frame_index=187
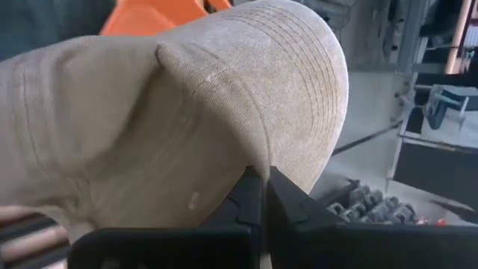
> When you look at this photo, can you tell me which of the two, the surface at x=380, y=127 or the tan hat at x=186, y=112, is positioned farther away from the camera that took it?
surface at x=380, y=127
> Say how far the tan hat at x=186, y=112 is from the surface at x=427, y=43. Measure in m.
2.60
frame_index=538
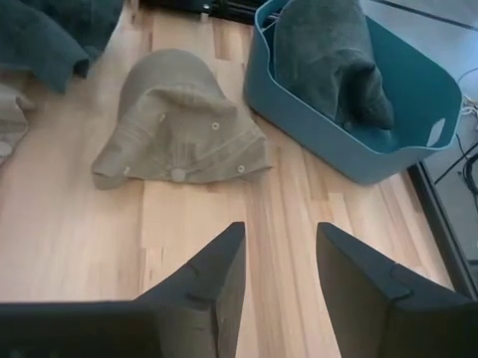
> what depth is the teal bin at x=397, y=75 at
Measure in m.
0.47
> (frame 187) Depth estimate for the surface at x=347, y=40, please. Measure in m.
2.19
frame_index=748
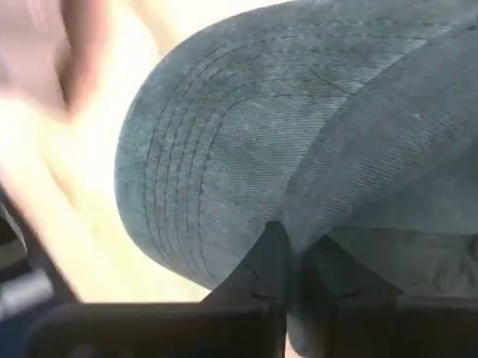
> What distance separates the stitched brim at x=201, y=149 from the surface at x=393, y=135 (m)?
0.07
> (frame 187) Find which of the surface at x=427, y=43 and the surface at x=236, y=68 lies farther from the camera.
surface at x=427, y=43
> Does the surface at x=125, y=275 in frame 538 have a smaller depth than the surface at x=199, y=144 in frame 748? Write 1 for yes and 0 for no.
0
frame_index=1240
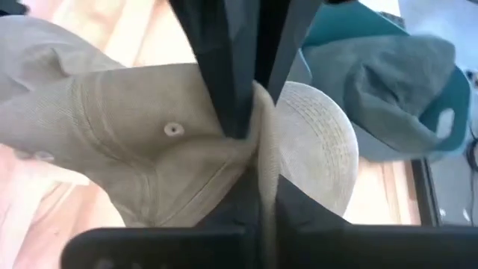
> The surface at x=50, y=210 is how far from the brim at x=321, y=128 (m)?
0.33
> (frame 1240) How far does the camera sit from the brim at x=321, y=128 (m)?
0.15
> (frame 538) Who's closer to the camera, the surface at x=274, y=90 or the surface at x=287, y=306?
surface at x=287, y=306
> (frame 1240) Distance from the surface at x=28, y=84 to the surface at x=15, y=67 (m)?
0.03
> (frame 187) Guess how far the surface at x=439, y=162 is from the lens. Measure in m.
3.34
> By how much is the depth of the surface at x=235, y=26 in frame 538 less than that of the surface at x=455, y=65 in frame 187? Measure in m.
1.28
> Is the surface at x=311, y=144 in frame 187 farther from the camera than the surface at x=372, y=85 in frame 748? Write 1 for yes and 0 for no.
1
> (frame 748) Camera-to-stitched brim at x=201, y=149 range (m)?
0.12
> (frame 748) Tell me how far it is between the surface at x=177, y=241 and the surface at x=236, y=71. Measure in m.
0.07
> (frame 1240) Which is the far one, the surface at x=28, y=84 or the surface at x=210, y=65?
surface at x=28, y=84
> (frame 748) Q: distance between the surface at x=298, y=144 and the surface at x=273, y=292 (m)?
0.05
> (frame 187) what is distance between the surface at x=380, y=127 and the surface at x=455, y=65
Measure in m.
1.54
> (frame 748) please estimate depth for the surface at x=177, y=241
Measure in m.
0.13
